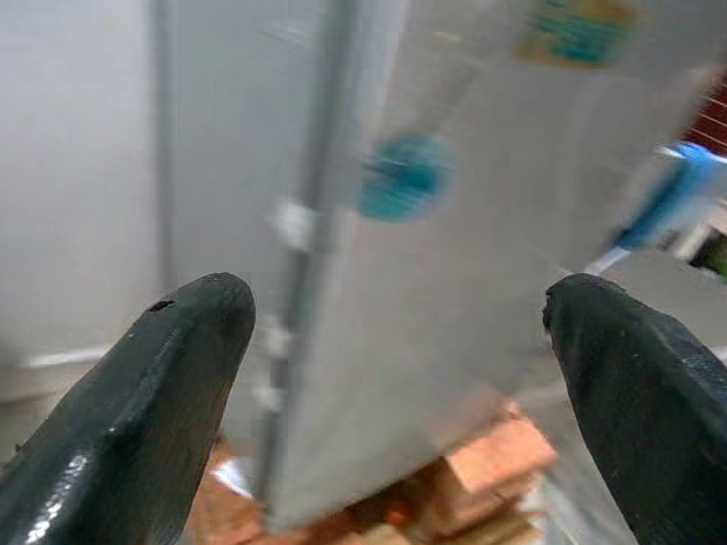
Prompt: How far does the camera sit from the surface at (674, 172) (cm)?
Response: around 91.8 cm

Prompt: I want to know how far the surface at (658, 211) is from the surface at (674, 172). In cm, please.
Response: around 8.5 cm

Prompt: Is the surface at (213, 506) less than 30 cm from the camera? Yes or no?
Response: no

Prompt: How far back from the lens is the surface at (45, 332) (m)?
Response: around 0.807 m

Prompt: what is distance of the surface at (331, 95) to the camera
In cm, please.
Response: around 25.1 cm

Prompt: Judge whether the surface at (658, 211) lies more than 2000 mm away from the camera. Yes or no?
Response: no

